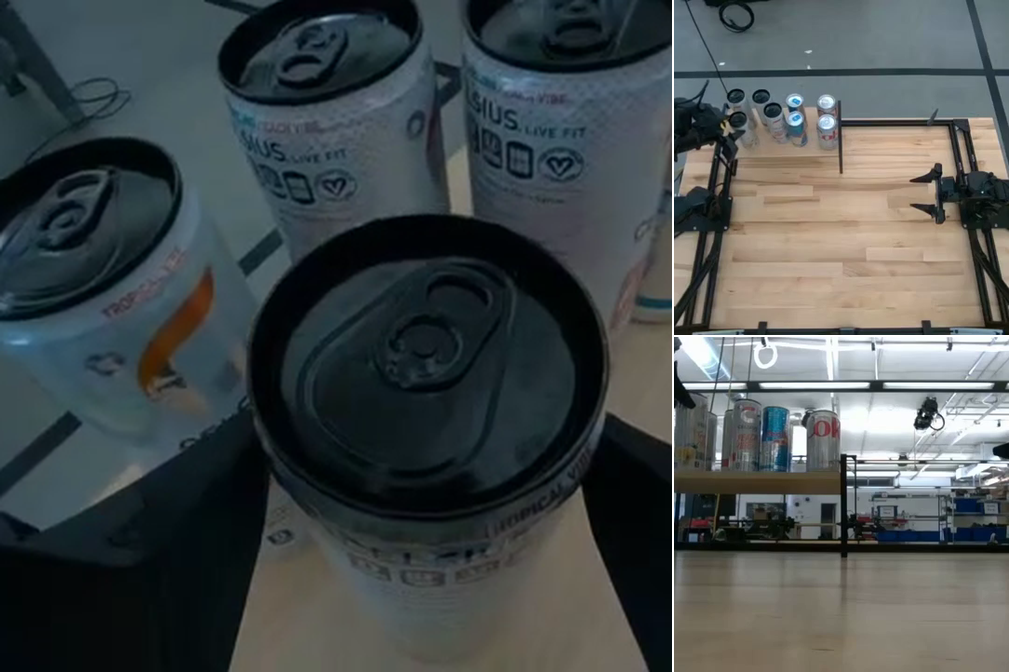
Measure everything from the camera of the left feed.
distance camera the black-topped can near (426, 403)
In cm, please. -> about 8.4 cm
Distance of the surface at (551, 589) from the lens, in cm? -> about 20.9 cm
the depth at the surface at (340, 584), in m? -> about 0.229 m
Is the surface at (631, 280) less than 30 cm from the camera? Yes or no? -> yes
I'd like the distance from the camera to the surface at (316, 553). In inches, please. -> about 9.4 in
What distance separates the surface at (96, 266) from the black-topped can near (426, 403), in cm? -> about 7.7 cm
